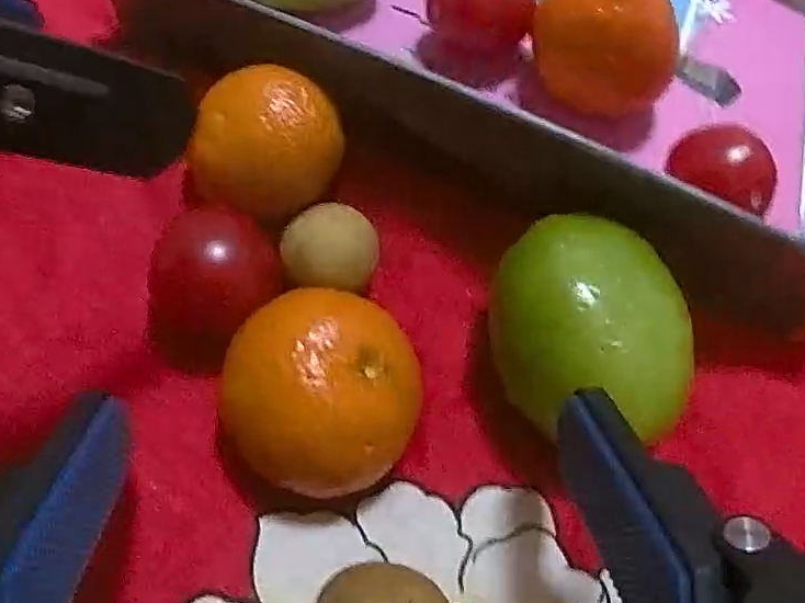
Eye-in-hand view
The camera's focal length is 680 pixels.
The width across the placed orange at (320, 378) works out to 40 millimetres.
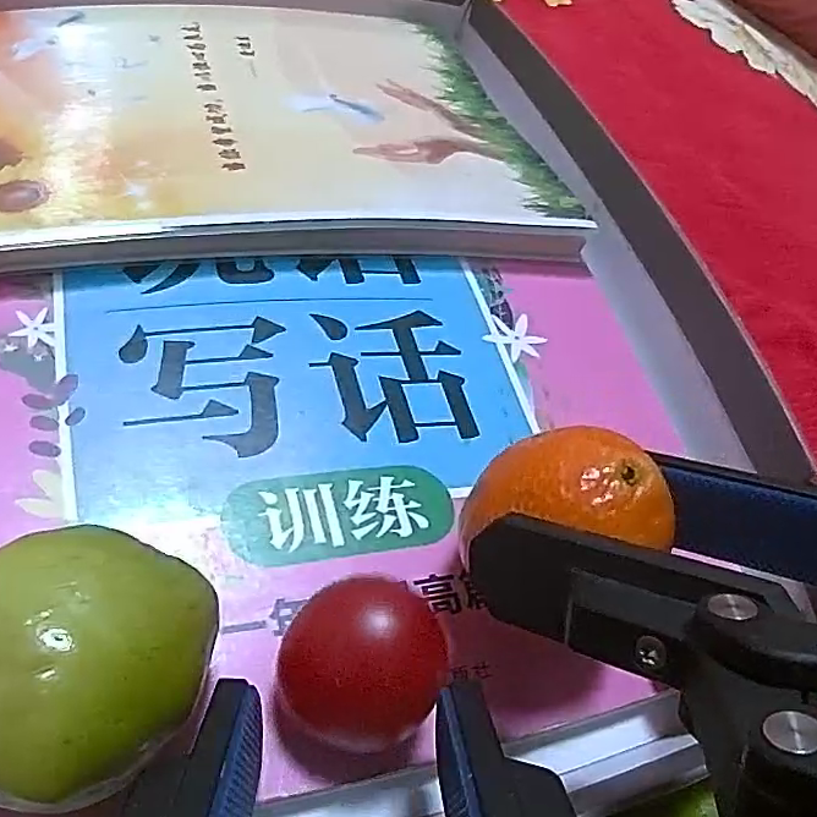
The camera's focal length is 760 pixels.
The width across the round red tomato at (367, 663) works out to 29 millimetres.
